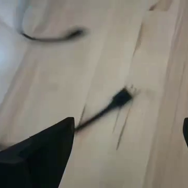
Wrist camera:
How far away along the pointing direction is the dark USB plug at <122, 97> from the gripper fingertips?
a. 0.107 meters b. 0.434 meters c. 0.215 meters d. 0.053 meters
a
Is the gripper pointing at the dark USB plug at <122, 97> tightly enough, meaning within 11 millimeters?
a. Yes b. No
b
